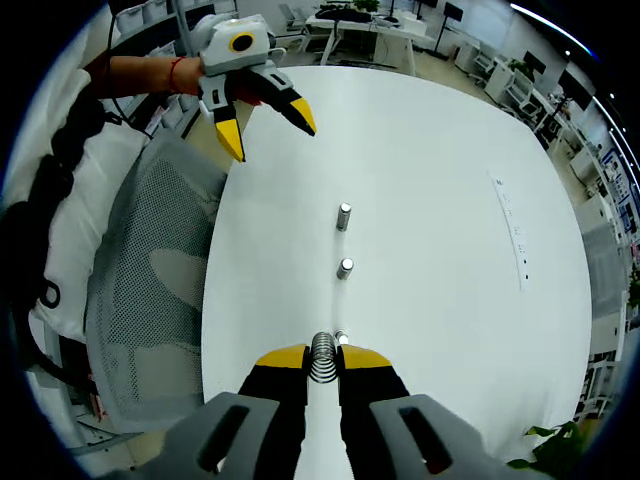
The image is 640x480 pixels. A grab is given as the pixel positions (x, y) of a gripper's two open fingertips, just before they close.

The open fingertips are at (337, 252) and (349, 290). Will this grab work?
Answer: Yes

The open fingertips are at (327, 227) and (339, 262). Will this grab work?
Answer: No

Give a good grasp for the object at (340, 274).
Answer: [[331, 266], [357, 276]]

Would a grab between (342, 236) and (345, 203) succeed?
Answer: Yes

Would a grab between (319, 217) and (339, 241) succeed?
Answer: No

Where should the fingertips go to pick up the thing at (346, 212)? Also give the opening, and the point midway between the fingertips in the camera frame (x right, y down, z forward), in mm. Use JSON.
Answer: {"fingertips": [[330, 216], [356, 221]], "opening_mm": 36, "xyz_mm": [27, -39, 288]}

